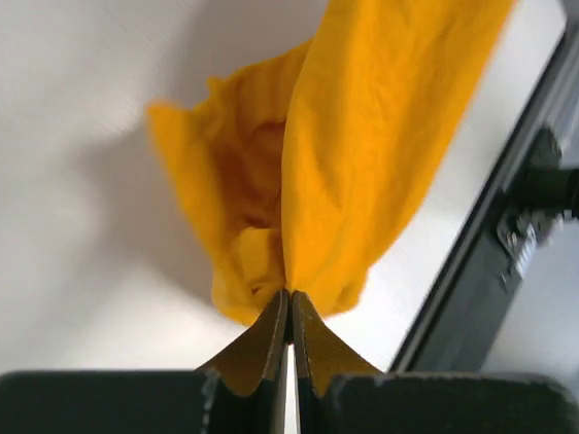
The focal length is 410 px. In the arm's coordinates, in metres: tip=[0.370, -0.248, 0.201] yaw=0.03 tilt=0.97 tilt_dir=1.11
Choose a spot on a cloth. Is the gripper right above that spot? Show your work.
Cloth: at (261, 144)
Going straight down, the gripper lands at: (153, 261)
Gap right in the image ≈ 0.063 m
Gap up in the image ≈ 0.083 m
Image right, in the arm's axes = (cos(yaw), sin(yaw)) = (cos(0.03), sin(0.03)) = (1.000, 0.030)
Image up, in the arm's axes = (-sin(yaw), cos(yaw)) = (-0.030, 1.000)
Move = gap right * image right + gap up * image up = 0.063 * (1.000, 0.030) + 0.083 * (-0.030, 1.000) = (0.061, 0.085) m
Goal = tip + move = (0.370, -0.248) + (0.061, 0.085) = (0.431, -0.163) m
Length of the move = sqrt(0.061^2 + 0.085^2) = 0.105 m
Lined up (within 0.02 m)? 0.105 >= 0.02, so no
